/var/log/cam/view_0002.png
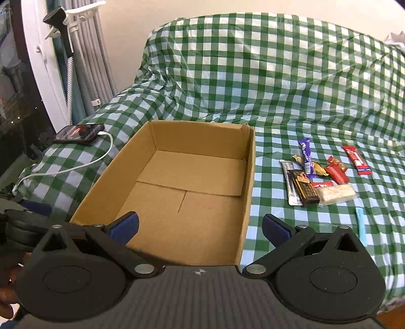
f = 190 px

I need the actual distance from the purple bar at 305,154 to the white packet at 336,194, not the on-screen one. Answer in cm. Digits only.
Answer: 13.4
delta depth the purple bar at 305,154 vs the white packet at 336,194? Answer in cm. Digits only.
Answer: 8.2
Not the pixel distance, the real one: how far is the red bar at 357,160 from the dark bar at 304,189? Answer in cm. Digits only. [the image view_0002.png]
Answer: 26.6
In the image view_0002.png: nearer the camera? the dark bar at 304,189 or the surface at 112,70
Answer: dark bar at 304,189
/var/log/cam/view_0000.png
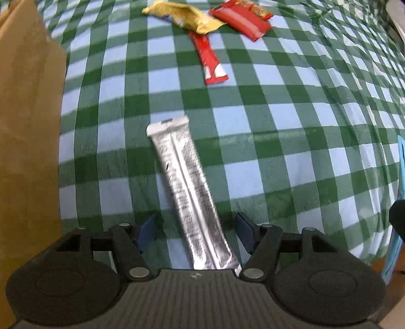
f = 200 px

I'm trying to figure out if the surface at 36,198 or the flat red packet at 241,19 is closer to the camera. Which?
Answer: surface at 36,198
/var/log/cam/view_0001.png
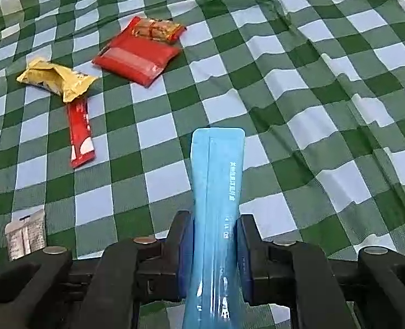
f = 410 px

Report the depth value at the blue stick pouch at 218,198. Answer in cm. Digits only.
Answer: 14.6
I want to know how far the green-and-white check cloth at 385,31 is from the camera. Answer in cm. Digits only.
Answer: 34.3
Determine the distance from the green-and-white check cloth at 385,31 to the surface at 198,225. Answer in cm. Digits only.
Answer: 30.2
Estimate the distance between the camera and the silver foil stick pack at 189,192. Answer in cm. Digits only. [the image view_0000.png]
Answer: 15.3
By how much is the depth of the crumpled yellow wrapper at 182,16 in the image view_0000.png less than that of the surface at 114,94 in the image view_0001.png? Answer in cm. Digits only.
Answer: 18.7
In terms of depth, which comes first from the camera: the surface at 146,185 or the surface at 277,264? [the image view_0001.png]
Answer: surface at 277,264
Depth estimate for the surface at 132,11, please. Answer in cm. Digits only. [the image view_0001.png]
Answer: 45.3
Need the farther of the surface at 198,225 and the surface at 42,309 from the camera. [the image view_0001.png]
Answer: surface at 198,225
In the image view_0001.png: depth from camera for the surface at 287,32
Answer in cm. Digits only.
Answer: 37.0
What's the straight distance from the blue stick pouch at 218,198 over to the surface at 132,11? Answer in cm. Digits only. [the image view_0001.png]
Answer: 37.1
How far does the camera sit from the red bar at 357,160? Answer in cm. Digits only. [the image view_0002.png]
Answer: 44.3
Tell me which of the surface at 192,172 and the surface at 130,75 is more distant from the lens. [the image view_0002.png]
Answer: surface at 130,75
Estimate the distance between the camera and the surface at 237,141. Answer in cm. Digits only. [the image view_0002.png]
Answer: 44.9
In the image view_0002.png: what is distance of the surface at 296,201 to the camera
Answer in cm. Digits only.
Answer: 39.0
